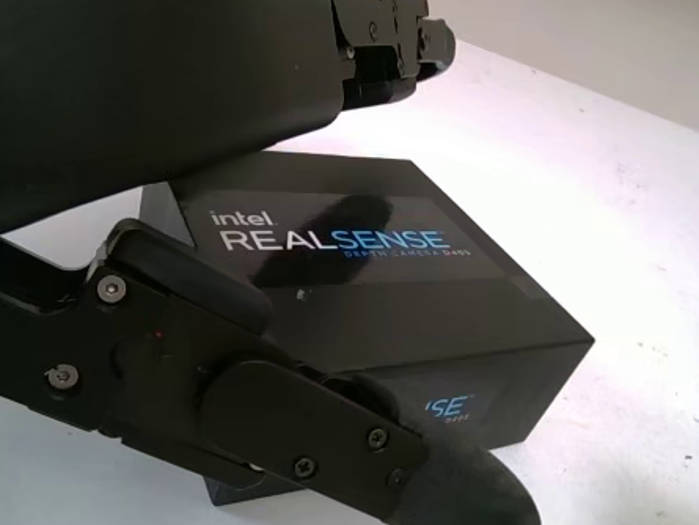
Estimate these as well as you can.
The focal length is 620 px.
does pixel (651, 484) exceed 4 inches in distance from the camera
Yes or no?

yes

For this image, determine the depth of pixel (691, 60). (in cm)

It's roughly 47.9 centimetres from the lens.

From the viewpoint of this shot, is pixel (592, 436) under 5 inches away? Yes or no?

no

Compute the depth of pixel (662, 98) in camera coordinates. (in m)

It's roughly 0.499 metres from the lens.

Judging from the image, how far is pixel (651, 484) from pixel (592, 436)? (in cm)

Somewhere around 2.2 centimetres.

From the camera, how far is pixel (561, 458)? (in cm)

Depth: 20.8 centimetres.

